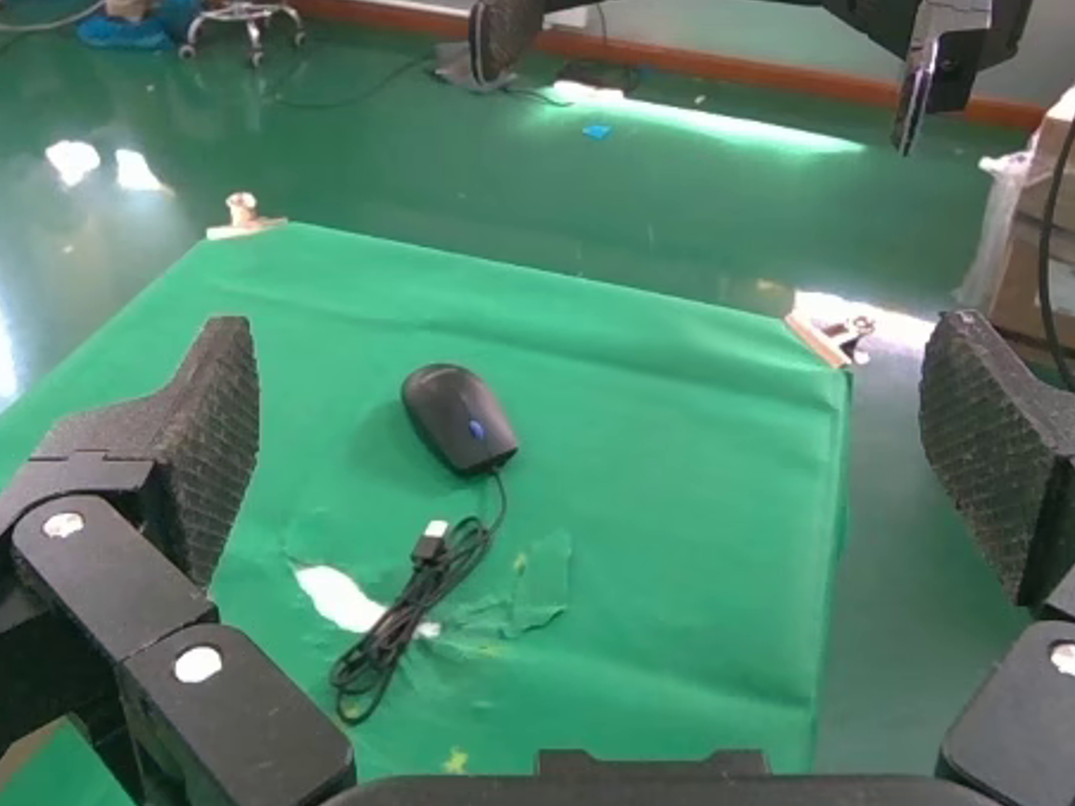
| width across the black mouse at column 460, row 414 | 2 in |
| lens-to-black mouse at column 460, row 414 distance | 28 in |
